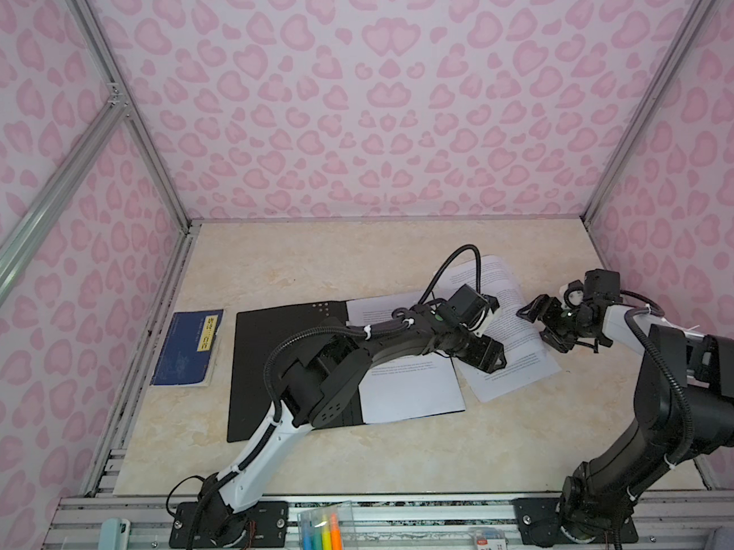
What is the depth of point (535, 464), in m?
0.822
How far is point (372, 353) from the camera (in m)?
0.591
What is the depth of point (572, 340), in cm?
88.8
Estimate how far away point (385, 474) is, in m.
0.806
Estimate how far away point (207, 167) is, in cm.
112.8
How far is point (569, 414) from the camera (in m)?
0.873
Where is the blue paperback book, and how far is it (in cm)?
(187, 350), 95.6 cm
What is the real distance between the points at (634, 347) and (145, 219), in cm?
108.7
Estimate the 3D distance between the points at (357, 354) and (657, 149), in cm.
89.7
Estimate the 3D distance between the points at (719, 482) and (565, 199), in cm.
73.2
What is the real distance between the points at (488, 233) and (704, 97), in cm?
55.1
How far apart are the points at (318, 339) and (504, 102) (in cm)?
74.0
